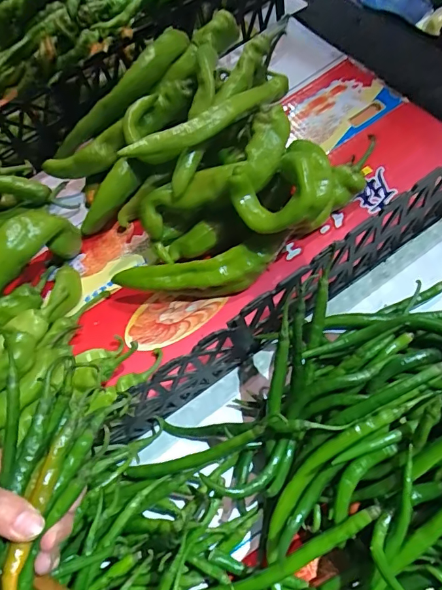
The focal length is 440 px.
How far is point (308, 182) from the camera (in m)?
0.456
